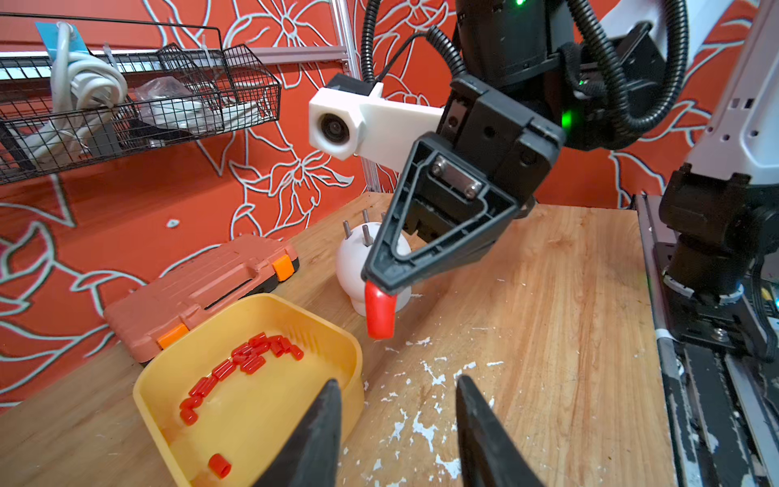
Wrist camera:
The shallow yellow plastic tray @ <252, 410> is positioned to the gripper's left.
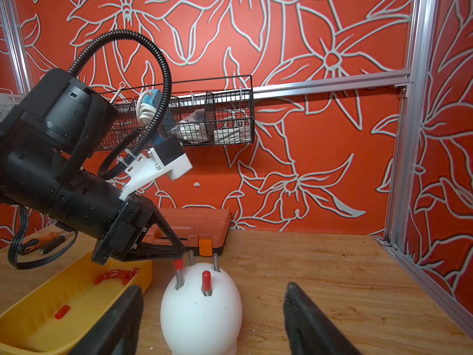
The yellow plastic tray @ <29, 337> is positioned to the gripper's left.
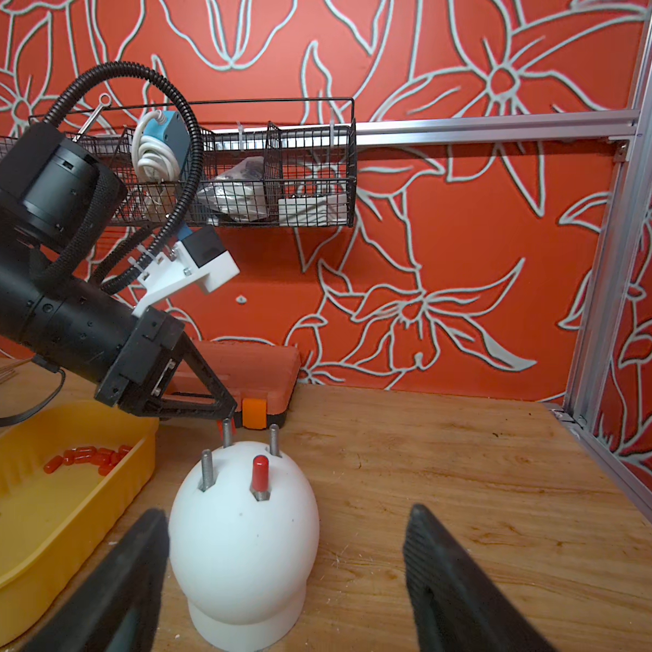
The bare screw @ <205, 469> is positioned to the gripper's left.
